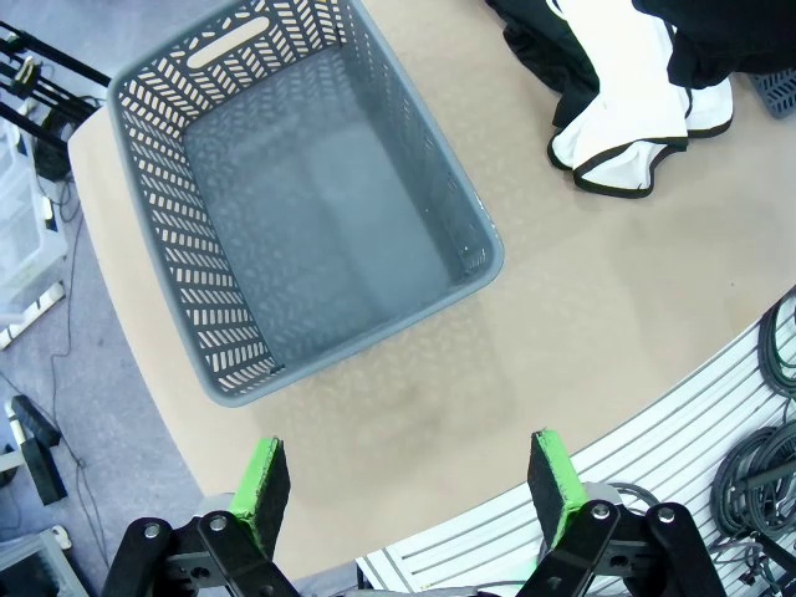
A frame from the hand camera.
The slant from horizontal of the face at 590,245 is 0 deg.
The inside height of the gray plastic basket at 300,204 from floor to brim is 12.2 cm.
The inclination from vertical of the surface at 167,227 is 2 deg.
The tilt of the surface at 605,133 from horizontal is 21 deg.
